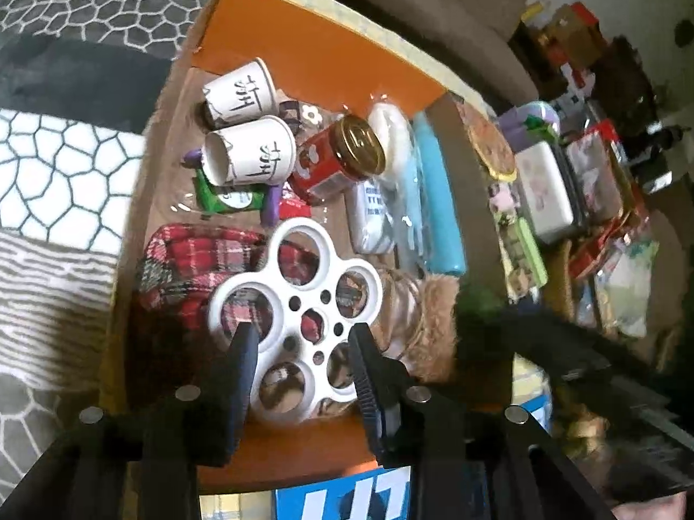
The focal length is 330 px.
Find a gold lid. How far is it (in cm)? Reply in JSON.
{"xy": [355, 145], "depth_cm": 22.2}
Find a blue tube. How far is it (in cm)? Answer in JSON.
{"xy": [441, 199], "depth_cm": 26.6}
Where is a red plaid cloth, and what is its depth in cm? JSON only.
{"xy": [188, 258], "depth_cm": 16.7}
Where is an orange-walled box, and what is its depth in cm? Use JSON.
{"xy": [312, 43], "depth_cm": 24.1}
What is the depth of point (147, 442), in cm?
6.5
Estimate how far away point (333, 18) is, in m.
0.40
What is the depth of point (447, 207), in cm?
26.4
